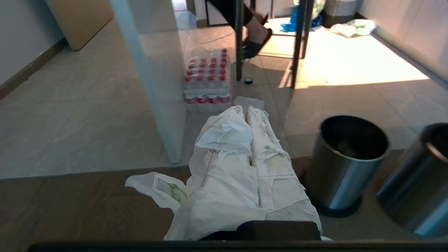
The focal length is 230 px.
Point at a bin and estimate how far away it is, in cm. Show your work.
Position in the image: (352, 142)
Edge pixels: (328, 215), (360, 118)
Apparent size = √((360 − 328)² + (215 − 118)²) = 102 px
Real size ≈ 35.8 cm
Distance from the camera = focal length × real size / apparent size = 230 × 35.8 / 102 = 80.7 cm
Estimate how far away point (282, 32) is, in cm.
207.0
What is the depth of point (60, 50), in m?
2.125
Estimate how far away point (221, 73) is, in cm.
119.5
